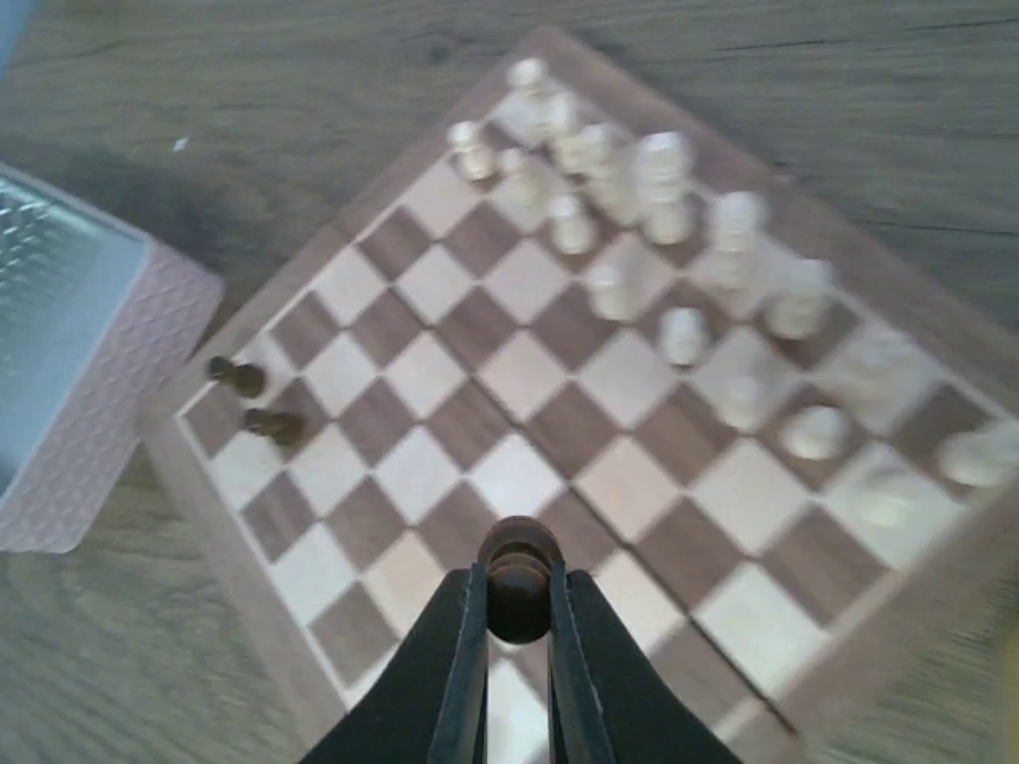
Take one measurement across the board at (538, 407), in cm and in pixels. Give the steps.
True size ≈ 28.5 cm
Edges: (347, 209), (839, 720)
Size in the image = sqrt((839 - 347)^2 + (720 - 209)^2) = 709 px
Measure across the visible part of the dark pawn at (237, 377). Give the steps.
True size ≈ 2.7 cm
Edges: (205, 369), (265, 385)
Size in the image = sqrt((265 - 205)^2 + (385 - 369)^2) = 62 px
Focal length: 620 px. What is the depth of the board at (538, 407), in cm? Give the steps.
Depth = focal length * true size / size in the image = 620 * 28.5 / 709 = 24.9 cm
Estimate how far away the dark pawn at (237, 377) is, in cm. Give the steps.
Depth = focal length * true size / size in the image = 620 * 2.7 / 62 = 27.0 cm
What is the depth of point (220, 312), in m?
0.344
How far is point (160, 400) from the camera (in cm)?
30.6
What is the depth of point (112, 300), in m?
0.368
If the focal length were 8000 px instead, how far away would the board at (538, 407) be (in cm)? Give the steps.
Depth = focal length * true size / size in the image = 8000 * 28.5 / 709 = 321.6 cm
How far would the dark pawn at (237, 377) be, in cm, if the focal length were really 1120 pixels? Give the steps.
Depth = focal length * true size / size in the image = 1120 * 2.7 / 62 = 48.8 cm
